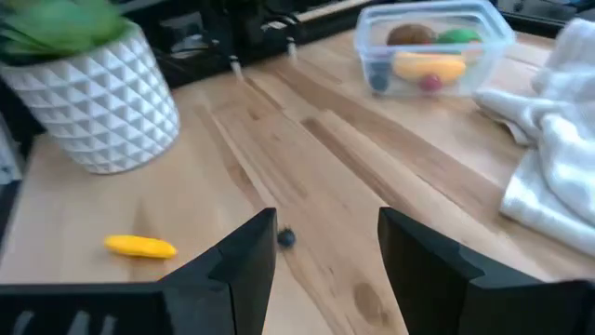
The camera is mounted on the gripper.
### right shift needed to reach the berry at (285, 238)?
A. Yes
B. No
B

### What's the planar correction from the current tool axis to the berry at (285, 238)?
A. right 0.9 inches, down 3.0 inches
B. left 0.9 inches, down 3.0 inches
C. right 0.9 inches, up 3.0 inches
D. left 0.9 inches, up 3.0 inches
B

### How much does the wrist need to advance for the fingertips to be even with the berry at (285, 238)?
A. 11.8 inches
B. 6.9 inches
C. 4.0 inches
C

